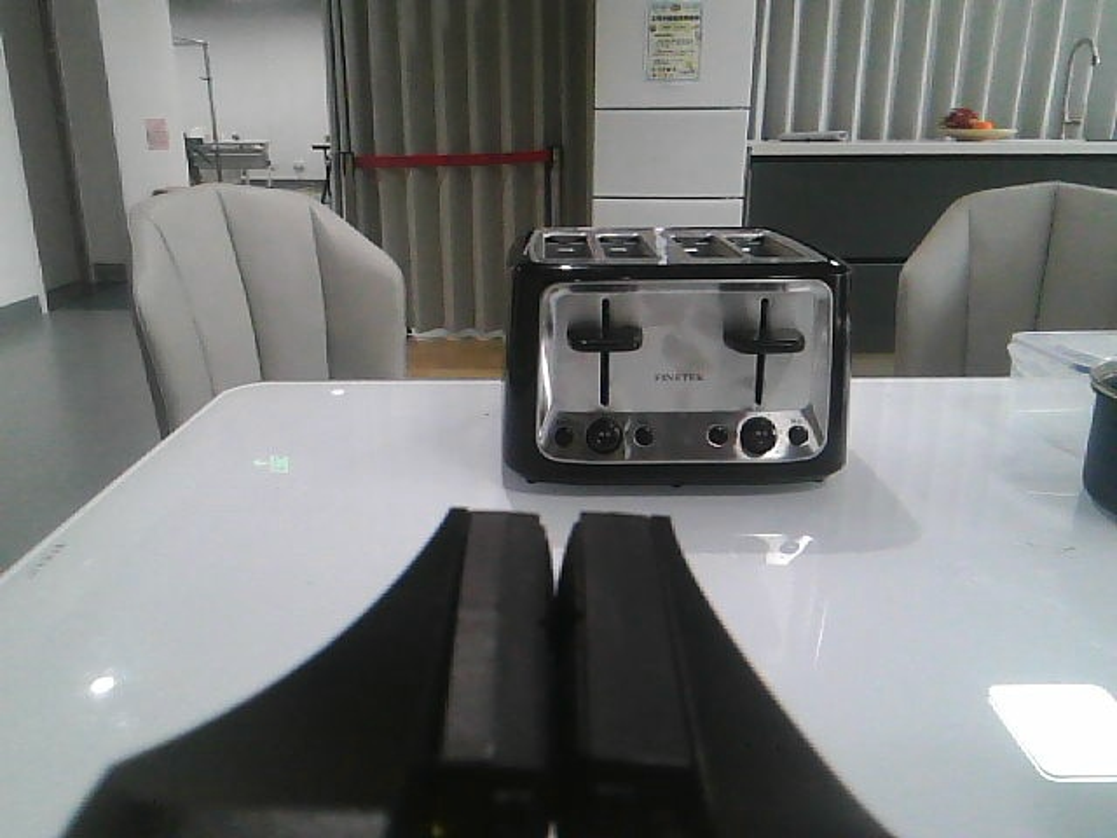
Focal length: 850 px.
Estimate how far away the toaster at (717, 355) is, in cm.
62.8
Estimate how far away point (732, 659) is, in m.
0.09
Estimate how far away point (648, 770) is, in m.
0.07
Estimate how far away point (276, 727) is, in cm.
6.9
